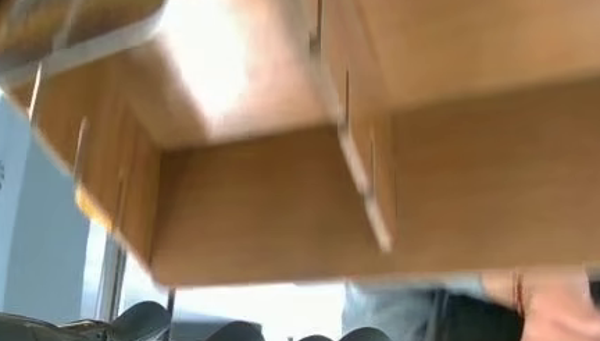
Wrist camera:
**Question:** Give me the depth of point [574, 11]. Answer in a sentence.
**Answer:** In camera coordinates, point [574, 11] has a depth of 7.2 in.

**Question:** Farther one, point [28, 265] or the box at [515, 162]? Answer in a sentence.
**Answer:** From the camera's viewpoint, the farther of point [28, 265] and the box at [515, 162] is point [28, 265].

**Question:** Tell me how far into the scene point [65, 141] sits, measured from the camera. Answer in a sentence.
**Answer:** Relative to the camera, point [65, 141] sits at a depth of 7.6 in.

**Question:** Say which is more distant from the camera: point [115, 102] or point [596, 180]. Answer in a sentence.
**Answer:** Between point [596, 180] and point [115, 102], the one that lies farther from the camera is point [115, 102].

